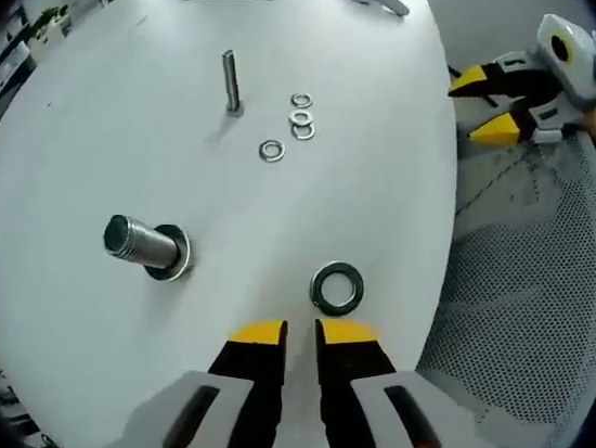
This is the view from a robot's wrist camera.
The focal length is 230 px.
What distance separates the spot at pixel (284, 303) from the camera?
14.1 cm
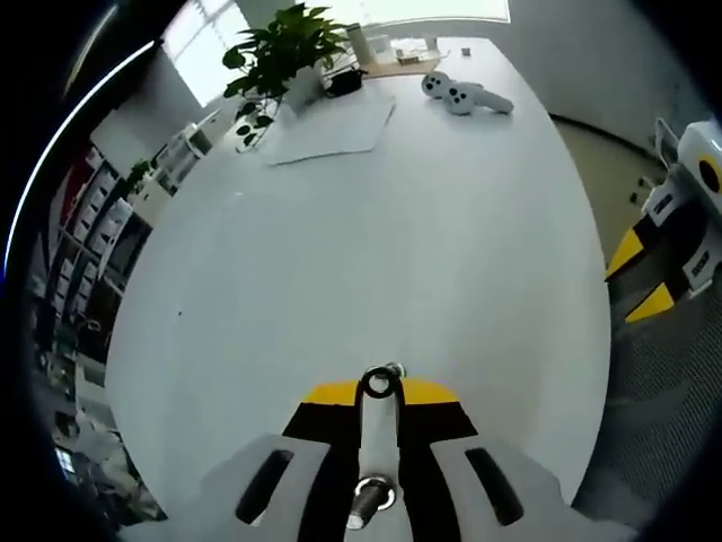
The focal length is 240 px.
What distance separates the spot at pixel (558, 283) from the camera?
18.0 cm
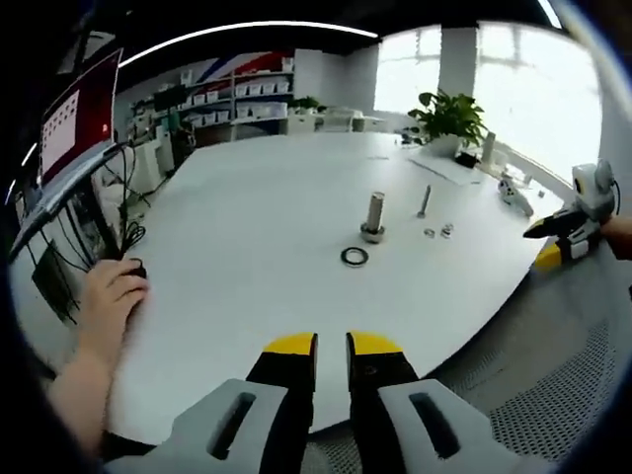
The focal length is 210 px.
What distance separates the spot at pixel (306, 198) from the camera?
39.2 cm
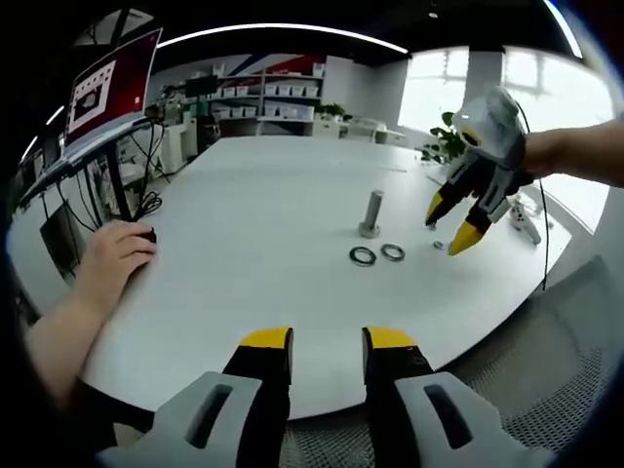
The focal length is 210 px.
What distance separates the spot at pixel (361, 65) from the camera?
370.4 cm
